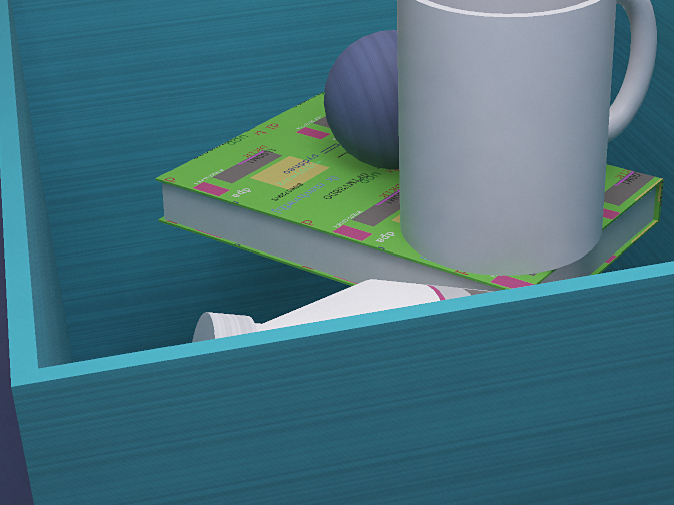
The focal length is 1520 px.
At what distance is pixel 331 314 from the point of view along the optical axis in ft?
1.483

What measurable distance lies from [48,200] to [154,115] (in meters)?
0.068

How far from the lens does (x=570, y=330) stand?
0.386 meters

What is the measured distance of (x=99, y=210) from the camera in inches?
30.28

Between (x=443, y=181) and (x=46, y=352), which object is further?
(x=443, y=181)

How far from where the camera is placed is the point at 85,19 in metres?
0.726

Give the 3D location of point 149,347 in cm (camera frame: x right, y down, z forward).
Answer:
(-9.9, 5.0, 80.8)

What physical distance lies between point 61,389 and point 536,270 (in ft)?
0.753

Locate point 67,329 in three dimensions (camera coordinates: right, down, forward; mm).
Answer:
(-139, 40, 791)

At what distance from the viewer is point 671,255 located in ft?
2.371

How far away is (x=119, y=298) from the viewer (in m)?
0.792

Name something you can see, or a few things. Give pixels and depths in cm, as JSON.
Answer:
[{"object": "mug", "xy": [512, 126], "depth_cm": 51.4}]

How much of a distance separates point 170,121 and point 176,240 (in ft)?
0.215

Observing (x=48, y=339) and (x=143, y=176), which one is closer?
(x=48, y=339)

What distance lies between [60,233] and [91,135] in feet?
0.180

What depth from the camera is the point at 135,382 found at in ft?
1.197

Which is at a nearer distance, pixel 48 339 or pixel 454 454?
pixel 454 454

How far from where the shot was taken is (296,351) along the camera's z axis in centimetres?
37.1
